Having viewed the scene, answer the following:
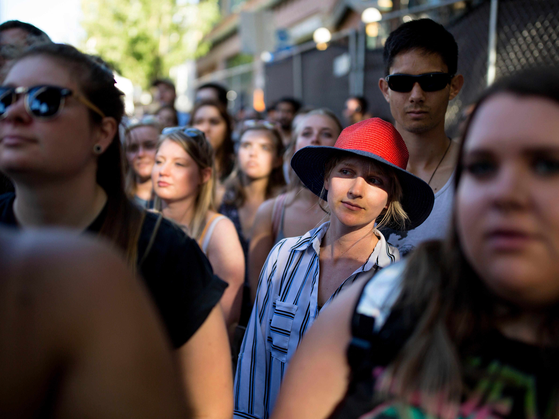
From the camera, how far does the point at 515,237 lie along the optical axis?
3.39 ft

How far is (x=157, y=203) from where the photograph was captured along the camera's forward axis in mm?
3843

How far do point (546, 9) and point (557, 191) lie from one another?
4721mm

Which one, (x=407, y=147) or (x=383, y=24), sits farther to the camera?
(x=383, y=24)

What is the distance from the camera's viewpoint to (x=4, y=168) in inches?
59.2

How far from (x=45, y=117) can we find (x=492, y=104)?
51.3 inches

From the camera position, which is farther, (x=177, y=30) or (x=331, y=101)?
(x=177, y=30)

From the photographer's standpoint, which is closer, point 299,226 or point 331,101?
point 299,226

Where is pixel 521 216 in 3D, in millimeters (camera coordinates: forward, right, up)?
(1035, 517, -15)

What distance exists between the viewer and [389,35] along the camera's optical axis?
329cm

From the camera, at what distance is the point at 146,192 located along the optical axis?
4848 mm

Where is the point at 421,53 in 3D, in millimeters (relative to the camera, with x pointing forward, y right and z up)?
(3033, 889, 977)

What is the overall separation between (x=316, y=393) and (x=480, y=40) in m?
5.27

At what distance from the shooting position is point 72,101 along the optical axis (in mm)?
1620

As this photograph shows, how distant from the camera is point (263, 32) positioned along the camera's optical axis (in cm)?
1071

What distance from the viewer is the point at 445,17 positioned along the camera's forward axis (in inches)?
255

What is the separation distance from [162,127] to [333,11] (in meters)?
11.5

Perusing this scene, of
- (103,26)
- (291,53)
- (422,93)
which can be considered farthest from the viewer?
(103,26)

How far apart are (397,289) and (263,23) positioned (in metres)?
10.3

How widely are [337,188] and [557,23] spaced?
12.2 ft

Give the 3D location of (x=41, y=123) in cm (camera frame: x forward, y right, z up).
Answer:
(153, -75, 27)

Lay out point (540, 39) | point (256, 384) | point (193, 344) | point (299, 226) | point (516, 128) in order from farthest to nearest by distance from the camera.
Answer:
point (540, 39) > point (299, 226) > point (256, 384) > point (193, 344) > point (516, 128)

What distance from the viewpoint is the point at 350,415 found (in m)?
1.21
